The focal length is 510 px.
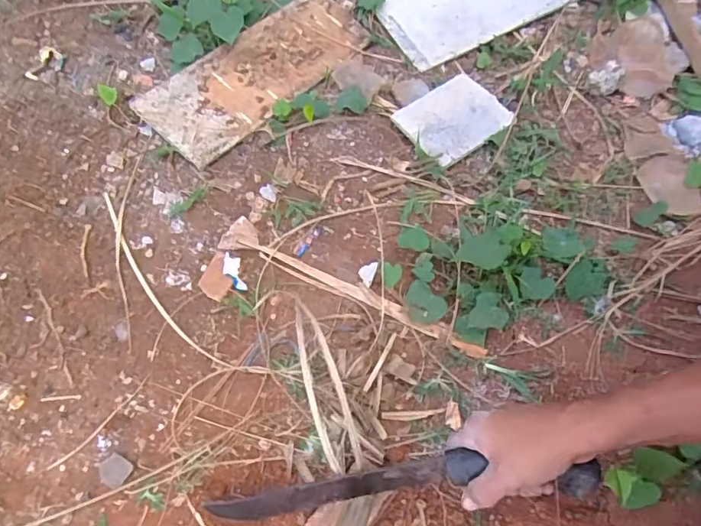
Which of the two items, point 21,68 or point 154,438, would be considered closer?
point 154,438

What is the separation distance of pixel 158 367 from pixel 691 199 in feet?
2.491

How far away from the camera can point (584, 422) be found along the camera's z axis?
403 millimetres

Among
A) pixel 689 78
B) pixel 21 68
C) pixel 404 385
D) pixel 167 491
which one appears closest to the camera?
pixel 167 491

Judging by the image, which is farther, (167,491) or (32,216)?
(32,216)

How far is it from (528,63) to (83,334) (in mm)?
783

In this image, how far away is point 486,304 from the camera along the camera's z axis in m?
0.612

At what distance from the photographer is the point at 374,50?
2.673ft

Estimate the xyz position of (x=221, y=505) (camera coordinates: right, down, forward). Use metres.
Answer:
(-0.131, 0.247, 0.514)

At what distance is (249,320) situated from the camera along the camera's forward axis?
624 mm

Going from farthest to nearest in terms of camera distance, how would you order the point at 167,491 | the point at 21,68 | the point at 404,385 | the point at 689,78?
the point at 689,78 → the point at 21,68 → the point at 404,385 → the point at 167,491

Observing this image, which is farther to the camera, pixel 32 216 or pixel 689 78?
pixel 689 78

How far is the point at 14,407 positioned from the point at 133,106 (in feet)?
1.316

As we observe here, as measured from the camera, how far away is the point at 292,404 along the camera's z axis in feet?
1.926

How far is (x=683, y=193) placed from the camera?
2.389ft

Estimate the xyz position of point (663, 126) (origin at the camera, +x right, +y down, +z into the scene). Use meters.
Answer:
(0.503, -0.219, 0.812)

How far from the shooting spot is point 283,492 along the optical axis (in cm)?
50.3

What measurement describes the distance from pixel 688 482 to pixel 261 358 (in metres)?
0.494

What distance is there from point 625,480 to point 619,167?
19.46 inches

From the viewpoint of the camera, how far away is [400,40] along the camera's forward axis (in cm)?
81.9

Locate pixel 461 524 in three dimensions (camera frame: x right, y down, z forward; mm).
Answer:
(117, 276, 535)

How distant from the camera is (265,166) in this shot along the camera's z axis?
70.5 centimetres

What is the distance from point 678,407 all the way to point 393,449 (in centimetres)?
29.2
